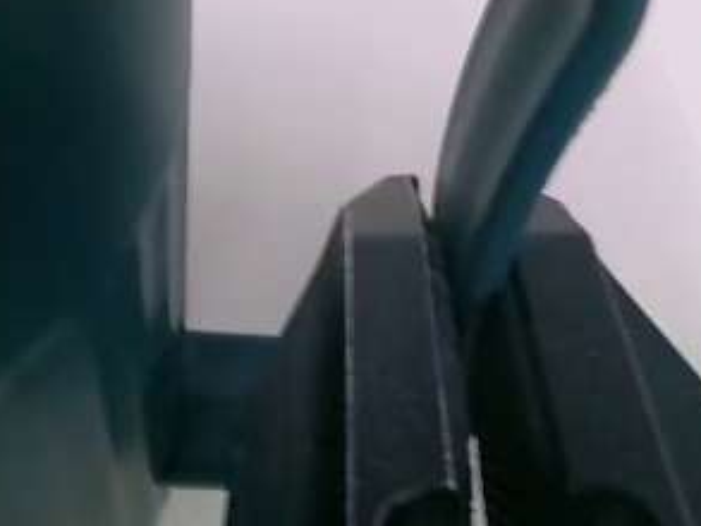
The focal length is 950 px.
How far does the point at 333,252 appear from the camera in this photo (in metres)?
0.074

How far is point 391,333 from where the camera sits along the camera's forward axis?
0.218 feet

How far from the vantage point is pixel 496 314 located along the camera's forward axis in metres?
0.072

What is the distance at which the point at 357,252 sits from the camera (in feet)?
0.238

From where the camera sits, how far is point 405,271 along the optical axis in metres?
0.071

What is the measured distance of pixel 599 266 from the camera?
0.072 meters

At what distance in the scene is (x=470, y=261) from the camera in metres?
0.072

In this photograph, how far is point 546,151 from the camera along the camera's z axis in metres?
0.066

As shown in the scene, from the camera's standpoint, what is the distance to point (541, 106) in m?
0.064

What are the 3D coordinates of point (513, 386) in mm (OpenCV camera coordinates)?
(11, 8, 67)

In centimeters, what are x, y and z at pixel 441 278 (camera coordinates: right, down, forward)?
(0.7, 0.1, 7.3)
